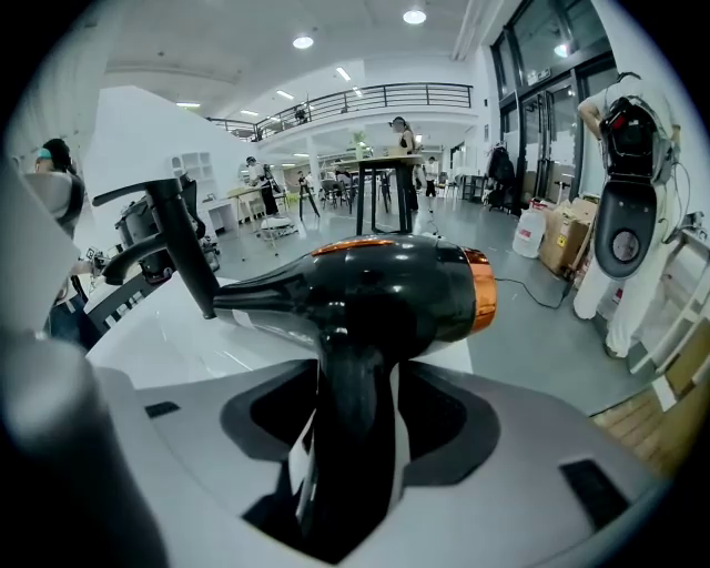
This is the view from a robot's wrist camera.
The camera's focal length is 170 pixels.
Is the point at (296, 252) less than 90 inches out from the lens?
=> yes
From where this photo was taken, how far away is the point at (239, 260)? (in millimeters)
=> 1640
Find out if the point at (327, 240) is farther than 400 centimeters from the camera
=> no
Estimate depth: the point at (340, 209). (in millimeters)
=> 3431
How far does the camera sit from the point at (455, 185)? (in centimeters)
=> 438.7
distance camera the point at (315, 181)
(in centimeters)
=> 494.5
